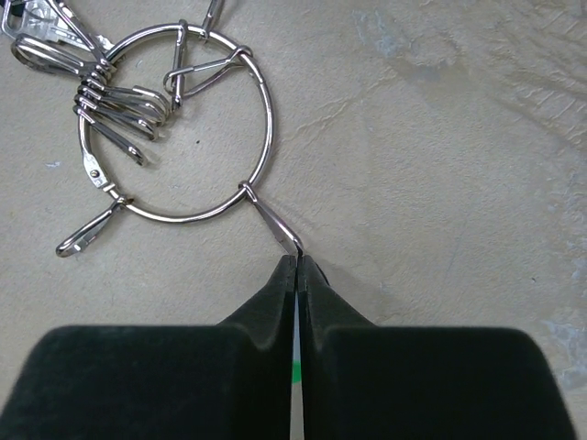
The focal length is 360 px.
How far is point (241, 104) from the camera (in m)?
0.15
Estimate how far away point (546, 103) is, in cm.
14.9
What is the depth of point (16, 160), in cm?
15.9
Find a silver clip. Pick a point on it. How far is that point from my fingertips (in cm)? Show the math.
Where the fingertips would meet: pixel (296, 263), depth ≈ 15.0 cm
Silver clip: pixel (86, 234), depth ≈ 15.8 cm
Ahead = object depth - fingertip depth = 15.8 - 15.0 = 0.8 cm
Right of the fingertips ≈ -9.3 cm
Down from the fingertips ≈ -1.2 cm
Total distance = √(ahead² + right² + down²) = √(0.8² + (-9.3)² + (-1.2)²) = 9.4 cm
